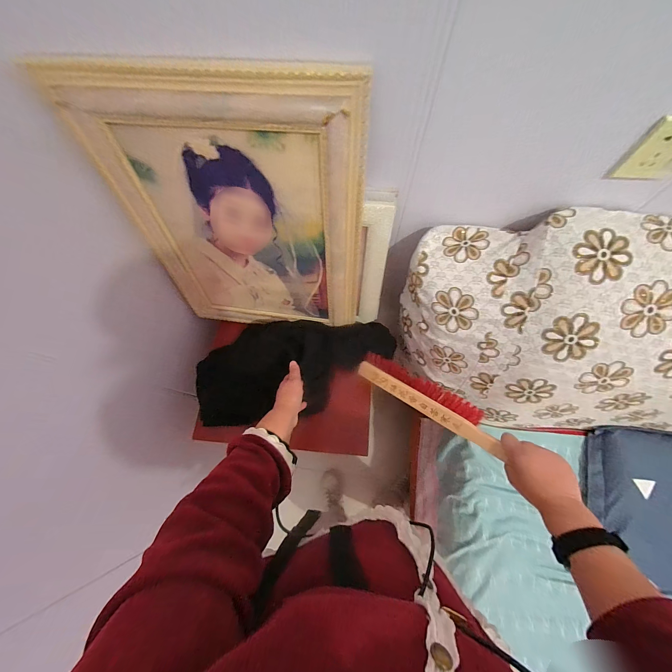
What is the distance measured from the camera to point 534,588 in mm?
735

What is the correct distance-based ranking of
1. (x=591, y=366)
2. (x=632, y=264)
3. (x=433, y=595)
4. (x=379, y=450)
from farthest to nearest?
(x=379, y=450) > (x=591, y=366) > (x=632, y=264) > (x=433, y=595)

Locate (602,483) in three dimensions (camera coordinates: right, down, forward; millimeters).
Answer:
(697, 387, 745)

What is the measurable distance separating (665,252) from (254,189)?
0.675m

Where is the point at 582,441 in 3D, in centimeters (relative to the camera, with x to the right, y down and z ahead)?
(68.1, 29.1, 78.5)

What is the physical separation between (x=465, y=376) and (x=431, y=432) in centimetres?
42.5

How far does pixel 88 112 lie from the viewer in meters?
0.406

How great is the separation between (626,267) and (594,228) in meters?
0.079

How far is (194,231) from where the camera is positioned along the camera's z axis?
1.913 ft

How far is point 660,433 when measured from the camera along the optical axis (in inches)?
28.65

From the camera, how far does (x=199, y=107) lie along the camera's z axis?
1.265 ft

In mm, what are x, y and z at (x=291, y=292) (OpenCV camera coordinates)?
(-109, -104, 691)

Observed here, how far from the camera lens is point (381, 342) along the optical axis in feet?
2.534

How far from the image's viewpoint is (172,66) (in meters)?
0.347

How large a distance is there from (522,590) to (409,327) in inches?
29.24

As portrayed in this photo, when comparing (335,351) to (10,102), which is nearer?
(10,102)

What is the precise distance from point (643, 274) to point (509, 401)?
323 mm

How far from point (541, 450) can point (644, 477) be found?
571 mm

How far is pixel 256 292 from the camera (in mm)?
711

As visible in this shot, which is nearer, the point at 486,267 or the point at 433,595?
the point at 433,595

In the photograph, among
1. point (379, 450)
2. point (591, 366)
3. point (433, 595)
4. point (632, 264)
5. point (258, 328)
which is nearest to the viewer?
point (433, 595)

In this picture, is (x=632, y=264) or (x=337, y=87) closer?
(x=337, y=87)

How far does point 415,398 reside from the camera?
0.586 metres
